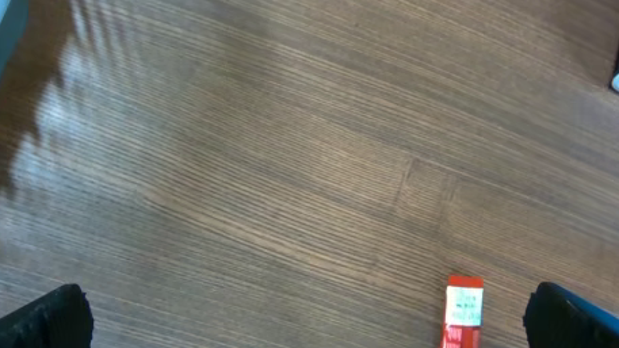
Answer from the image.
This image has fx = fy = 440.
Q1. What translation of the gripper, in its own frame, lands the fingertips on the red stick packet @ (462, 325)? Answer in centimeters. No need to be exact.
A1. Using the gripper's own axes, the move from the fingertips to the red stick packet @ (462, 325) is 11 cm to the right, 17 cm down and 15 cm forward.

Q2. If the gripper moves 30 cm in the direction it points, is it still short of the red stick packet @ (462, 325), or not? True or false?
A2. False.

